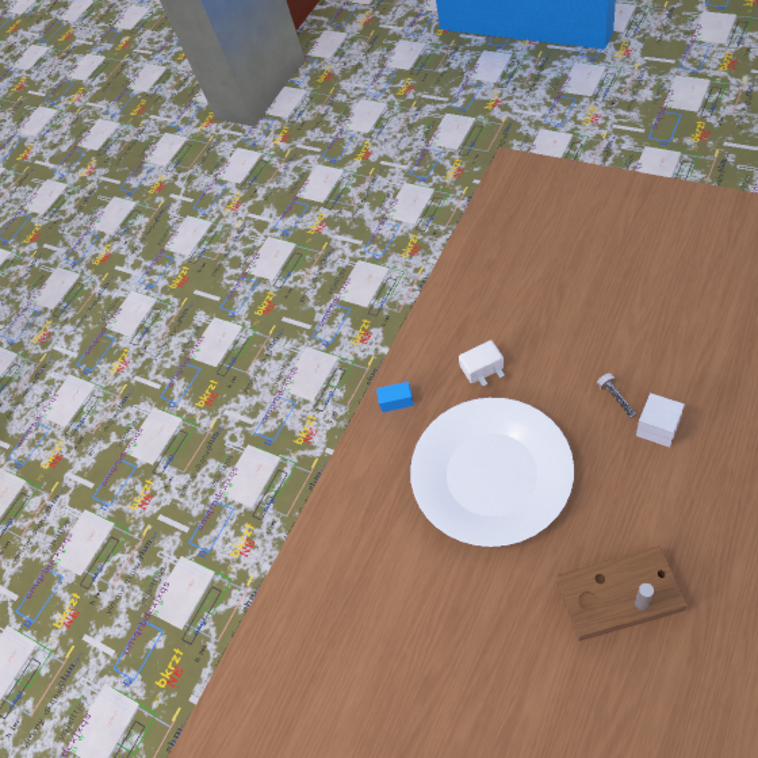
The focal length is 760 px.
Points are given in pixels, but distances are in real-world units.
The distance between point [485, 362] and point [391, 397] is 4.5 inches.
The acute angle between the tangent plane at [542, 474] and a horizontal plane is 22 degrees.
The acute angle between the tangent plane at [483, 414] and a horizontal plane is 21 degrees.
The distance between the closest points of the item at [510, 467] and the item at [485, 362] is 0.7 inches.
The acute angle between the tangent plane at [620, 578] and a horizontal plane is 0 degrees.
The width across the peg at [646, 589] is 0.5 inches.
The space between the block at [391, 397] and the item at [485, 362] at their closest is 2.5 inches.
